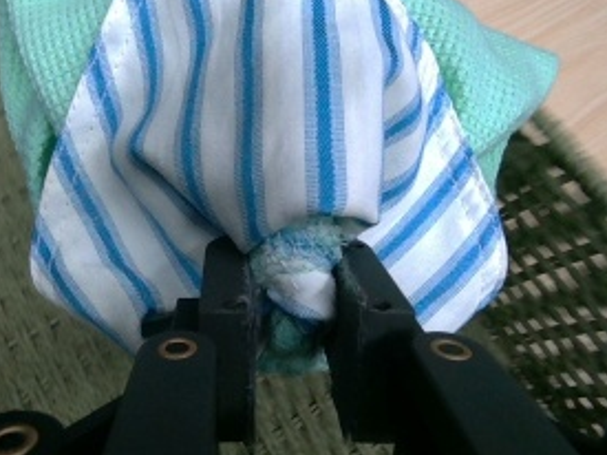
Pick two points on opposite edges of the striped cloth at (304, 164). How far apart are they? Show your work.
Physical size ≈ 9.0 cm
Opposite edges: (51, 164), (475, 164)
Size in the image = 475 − 51 = 424 px
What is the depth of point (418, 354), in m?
0.069
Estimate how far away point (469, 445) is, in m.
0.053
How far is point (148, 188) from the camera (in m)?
0.100
